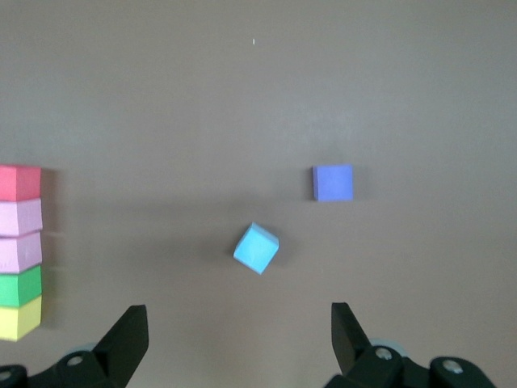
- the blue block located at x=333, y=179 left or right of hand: Right.
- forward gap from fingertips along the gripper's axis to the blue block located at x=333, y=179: 0.377 meters.
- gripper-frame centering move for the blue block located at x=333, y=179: Right: 0.139 meters and up: 0.043 meters.
